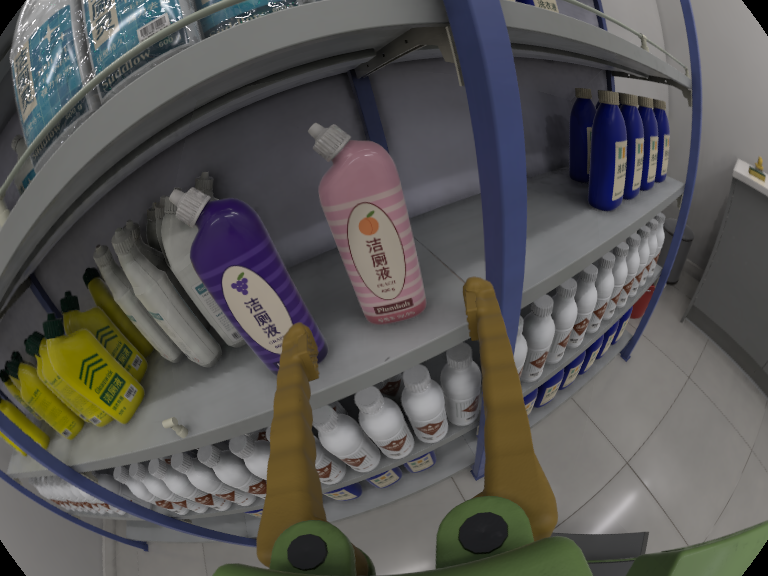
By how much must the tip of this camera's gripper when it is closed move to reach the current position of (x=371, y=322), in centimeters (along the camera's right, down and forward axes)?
(-1.9, 2.6, 18.5)

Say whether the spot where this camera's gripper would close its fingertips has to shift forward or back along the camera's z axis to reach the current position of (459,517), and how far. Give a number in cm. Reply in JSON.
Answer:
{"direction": "back", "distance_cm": 13.3}

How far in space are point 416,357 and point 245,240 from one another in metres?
0.228

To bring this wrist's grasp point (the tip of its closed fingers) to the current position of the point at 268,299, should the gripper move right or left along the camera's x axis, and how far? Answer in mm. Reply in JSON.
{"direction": "left", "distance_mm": 116}

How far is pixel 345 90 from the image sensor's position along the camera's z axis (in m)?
0.404

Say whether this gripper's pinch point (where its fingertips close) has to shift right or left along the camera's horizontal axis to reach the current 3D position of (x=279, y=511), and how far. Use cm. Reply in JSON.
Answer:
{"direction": "left", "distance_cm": 2.8}

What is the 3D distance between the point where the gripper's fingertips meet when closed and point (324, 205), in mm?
146

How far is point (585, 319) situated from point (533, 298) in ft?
0.993

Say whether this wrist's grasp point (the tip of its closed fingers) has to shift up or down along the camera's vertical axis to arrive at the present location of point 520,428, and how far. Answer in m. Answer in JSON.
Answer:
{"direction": "down", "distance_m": 0.016}

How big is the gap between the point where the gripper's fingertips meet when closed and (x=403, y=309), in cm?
16.7

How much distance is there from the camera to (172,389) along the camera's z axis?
0.346m

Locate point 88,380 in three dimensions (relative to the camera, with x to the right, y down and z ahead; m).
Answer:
(-0.468, 0.147, 0.239)

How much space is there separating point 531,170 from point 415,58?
431 mm

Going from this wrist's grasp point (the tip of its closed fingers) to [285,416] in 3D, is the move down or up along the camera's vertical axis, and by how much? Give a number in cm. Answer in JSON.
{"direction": "down", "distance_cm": 2.8}

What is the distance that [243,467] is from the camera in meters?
0.395

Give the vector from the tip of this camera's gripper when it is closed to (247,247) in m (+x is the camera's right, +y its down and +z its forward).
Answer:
(-0.123, -0.055, 0.051)

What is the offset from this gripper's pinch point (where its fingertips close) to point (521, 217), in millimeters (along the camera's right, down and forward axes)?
(120, -82, 49)

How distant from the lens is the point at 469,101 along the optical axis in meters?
0.177

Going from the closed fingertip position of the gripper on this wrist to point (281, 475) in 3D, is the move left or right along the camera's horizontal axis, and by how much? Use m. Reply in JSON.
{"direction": "left", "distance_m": 0.031}

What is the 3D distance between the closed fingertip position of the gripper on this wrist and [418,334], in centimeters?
16.6
